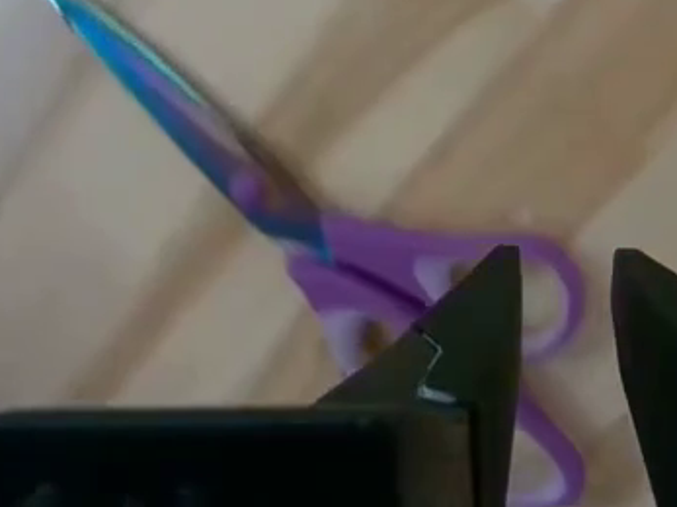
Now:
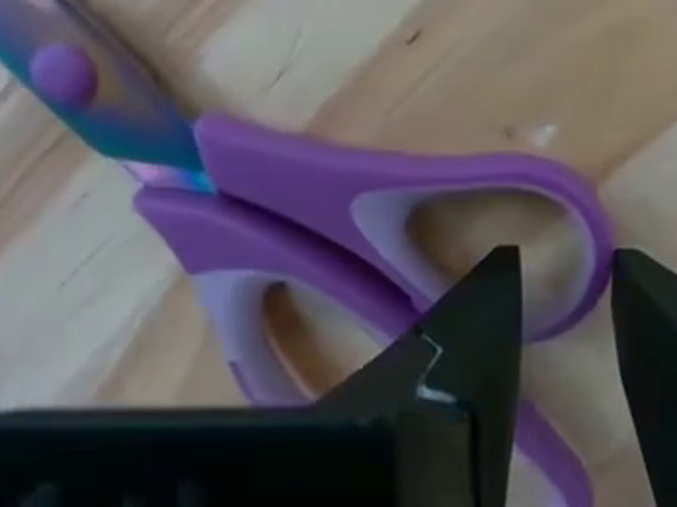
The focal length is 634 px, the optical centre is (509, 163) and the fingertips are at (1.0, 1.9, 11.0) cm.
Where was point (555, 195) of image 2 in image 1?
[538, 258]
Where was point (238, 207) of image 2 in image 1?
[349, 272]
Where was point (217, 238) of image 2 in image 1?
[334, 289]
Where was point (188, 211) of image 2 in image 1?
[313, 273]
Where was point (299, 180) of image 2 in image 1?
[382, 250]
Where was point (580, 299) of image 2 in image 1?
[560, 329]
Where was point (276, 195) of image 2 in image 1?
[369, 261]
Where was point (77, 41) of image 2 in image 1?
[255, 171]
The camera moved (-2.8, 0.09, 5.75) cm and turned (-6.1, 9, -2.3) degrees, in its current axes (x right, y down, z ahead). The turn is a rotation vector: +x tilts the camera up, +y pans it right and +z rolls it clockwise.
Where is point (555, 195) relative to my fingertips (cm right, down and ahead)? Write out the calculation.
Match in image 1: (538, 258)
Lens distortion: small
Without the rotation = (538, 258) rotated by (6.1, -9, 2.3) degrees = (436, 189)
Shift in x = 436 - 555 = -119 px
Pixels from centre = 436 - 509 = -73 px
Depth = (focal length * move right - pixels from centre * move ahead) / shift = (634 * (-2.8) - (-73) * 5.75) / (-119) = (-1775.2 - (-419.75)) / (-119) = -1355.45 / (-119) = 11.4 cm
Right of the camera = (x - centre x) * depth / focal length = (555 - 509) * 11.4 / 634 = 0.8 cm
Down from the camera = (y - centre y) * depth / focal length = (195 - 163) * 11.4 / 634 = 0.6 cm
From the fingertips = (right, down, depth) - fingertips = (0.8, 0.6, 11.4) - (1.0, 1.9, 11.0) = (-0.2, -1.3, 0.4) cm
Between the fingers? maybe
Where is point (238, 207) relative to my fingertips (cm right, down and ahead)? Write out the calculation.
Match in image 1: (349, 272)
Lens distortion: small
Without the rotation = (349, 272) rotated by (6.1, -9, 2.3) degrees = (237, 199)
Shift in y = 199 - 207 = -8 px, too small to triangulate
Depth by eye ≈ 11.8 cm
Right of the camera = (x - centre x) * depth / focal length = (238 - 509) * 11.8 / 634 = -5.0 cm
Down from the camera = (y - centre y) * depth / focal length = (207 - 163) * 11.8 / 634 = 0.8 cm
From the fingertips = (right, down, depth) - fingertips = (-5.0, 0.8, 11.8) - (1.0, 1.9, 11.0) = (-6.0, -1.1, 0.8) cm
Between the fingers? no
